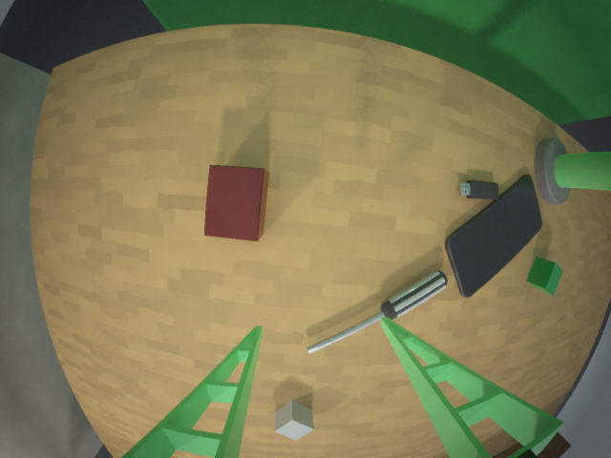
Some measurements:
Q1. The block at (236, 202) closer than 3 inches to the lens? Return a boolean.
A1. False

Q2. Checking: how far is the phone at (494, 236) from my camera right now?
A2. 8.1 inches.

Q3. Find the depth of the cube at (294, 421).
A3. 7.8 inches.

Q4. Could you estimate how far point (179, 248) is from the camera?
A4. 7.8 inches.

